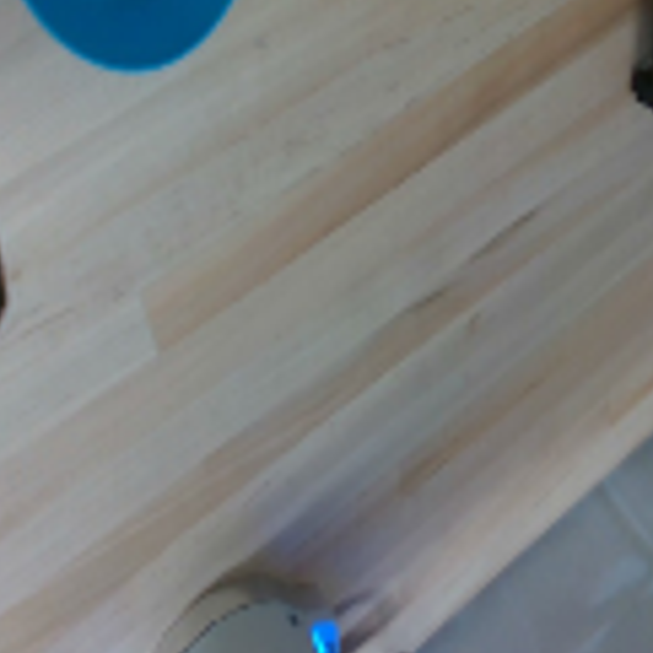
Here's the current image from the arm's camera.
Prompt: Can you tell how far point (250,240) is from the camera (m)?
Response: 0.410 metres.

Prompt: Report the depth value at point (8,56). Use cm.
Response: 30.4 centimetres.

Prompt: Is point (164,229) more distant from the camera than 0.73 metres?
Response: Nope.

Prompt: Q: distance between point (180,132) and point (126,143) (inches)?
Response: 1.1 inches.

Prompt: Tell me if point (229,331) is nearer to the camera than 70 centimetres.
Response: Yep.

